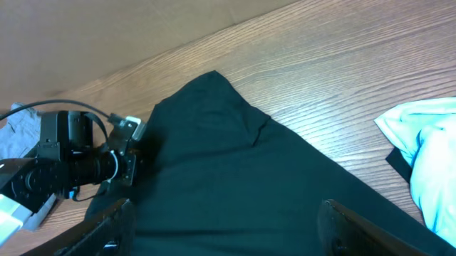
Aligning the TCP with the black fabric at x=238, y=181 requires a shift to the right.
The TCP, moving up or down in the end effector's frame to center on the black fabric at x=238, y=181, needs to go 234mm down.
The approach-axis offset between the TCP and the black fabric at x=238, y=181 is 321mm.
